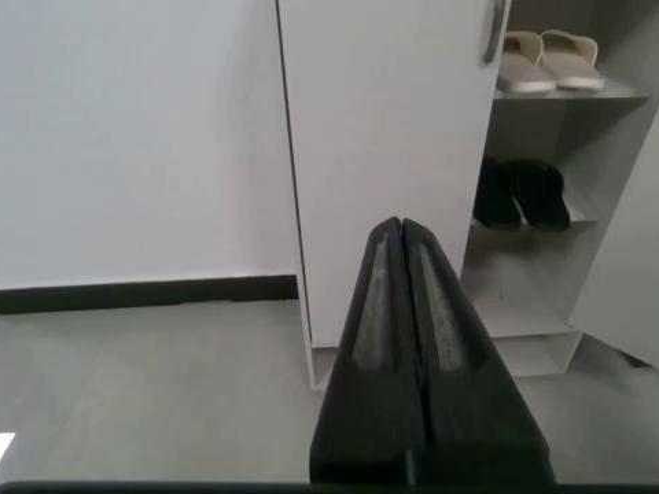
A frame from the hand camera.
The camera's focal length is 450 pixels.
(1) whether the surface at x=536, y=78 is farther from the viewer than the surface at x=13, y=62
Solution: no
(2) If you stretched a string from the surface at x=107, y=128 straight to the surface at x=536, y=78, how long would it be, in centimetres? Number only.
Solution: 63.0
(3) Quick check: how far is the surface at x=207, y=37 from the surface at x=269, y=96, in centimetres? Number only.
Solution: 11.6
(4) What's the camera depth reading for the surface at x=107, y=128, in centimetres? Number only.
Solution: 73.1
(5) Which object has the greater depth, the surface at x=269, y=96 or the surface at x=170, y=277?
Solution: surface at x=170, y=277
